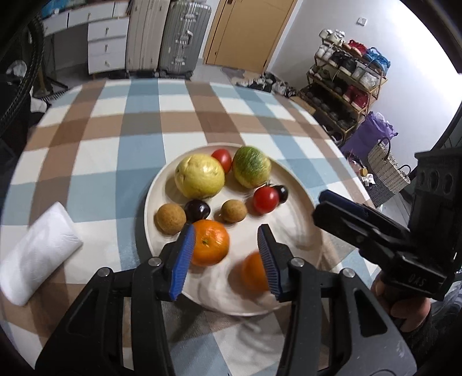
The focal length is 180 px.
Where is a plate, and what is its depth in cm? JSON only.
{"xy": [215, 287], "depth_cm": 15.2}
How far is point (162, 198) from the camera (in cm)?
18.4
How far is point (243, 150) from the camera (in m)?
0.22
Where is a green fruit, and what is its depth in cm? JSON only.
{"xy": [251, 165], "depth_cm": 21.0}
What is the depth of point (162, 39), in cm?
118.0
